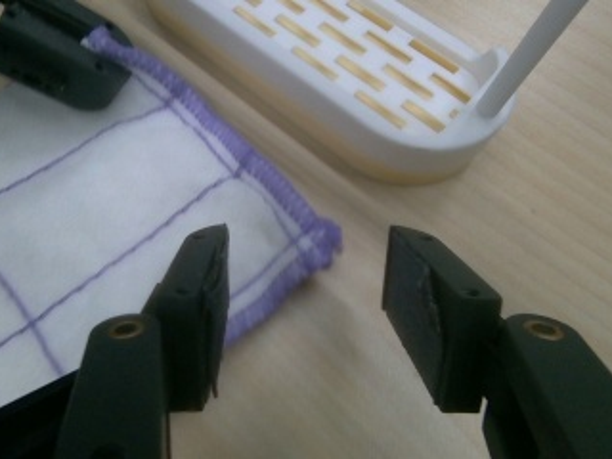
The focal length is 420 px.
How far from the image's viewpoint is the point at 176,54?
0.174 m

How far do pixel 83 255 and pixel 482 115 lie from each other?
0.452 ft

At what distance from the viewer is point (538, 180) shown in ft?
0.546

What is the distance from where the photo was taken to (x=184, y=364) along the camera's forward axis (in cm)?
7.0

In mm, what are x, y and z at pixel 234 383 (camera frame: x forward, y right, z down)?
(129, -23, 48)

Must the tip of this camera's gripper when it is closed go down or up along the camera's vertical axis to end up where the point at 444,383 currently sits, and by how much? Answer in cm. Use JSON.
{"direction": "down", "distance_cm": 2.2}

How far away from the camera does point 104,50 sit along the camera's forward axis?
0.146m

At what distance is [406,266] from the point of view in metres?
0.094

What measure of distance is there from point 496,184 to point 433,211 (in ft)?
0.092

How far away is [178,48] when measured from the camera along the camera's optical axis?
17.5 cm

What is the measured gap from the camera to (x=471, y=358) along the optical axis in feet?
0.249

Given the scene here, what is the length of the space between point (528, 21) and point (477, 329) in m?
0.180

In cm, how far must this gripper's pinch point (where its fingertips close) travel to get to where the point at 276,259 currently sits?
3.1

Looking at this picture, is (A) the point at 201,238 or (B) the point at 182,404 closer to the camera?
(B) the point at 182,404

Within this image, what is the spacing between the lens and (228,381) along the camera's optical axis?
12.9cm

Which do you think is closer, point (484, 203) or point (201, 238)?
point (201, 238)

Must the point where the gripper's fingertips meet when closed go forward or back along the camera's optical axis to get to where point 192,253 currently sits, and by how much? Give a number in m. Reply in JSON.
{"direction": "back", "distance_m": 0.027}

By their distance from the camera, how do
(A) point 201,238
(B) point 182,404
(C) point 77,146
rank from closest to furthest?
(B) point 182,404 < (A) point 201,238 < (C) point 77,146

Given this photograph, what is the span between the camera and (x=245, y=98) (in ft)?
0.552

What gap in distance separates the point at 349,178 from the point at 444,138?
0.120 ft

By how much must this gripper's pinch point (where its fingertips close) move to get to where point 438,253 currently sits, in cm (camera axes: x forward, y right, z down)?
(-2.4, 2.9, -0.2)

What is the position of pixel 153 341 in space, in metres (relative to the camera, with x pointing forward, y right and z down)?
(0.061, -0.023, 0.017)

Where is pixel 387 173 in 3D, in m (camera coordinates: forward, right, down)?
(0.153, 0.029, -0.020)

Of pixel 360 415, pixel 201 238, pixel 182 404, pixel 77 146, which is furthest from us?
pixel 77 146

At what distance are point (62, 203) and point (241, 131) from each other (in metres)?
0.072
